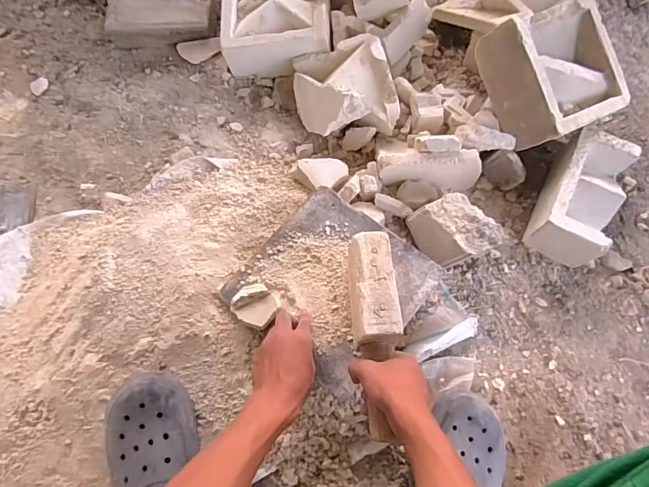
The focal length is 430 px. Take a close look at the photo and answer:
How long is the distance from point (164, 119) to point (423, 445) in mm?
725

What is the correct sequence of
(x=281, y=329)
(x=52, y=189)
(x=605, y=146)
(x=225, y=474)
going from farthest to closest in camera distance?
(x=52, y=189), (x=605, y=146), (x=281, y=329), (x=225, y=474)

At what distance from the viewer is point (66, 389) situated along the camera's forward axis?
1.960 ft

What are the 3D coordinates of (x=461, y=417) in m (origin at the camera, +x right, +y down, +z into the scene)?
(0.183, 0.233, 0.576)

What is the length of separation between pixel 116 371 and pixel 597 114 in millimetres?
828

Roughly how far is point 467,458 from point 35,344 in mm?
631

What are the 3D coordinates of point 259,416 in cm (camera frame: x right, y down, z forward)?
(-6.5, 17.5, 43.5)

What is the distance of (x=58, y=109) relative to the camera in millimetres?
844

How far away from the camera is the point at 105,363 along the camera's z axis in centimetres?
60.1

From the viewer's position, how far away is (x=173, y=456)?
0.53 metres

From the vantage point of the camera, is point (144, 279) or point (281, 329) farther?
point (144, 279)

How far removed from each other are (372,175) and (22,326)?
0.60 meters

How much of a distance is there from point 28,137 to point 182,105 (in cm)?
29.7

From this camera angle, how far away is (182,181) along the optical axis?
736mm

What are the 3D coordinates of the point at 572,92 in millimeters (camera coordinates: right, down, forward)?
(400, -243, 695)

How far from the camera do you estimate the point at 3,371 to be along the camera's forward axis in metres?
0.63

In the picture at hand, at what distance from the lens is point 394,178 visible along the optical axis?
29.06 inches

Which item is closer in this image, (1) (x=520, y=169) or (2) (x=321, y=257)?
(2) (x=321, y=257)

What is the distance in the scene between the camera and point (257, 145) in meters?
0.79

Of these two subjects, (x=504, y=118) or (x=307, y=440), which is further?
(x=504, y=118)

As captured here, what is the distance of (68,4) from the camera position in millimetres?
943

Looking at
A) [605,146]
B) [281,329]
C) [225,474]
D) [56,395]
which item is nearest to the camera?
[225,474]

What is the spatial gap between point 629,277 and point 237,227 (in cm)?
63.9
